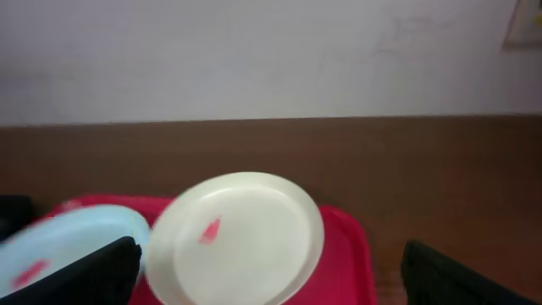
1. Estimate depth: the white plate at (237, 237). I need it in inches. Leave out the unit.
12.1
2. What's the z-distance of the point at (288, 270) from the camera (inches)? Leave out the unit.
10.7
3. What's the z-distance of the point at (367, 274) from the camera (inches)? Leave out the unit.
10.0
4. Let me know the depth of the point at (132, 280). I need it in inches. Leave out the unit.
3.6
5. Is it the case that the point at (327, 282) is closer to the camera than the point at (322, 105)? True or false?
True.
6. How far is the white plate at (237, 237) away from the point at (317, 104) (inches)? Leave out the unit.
15.9
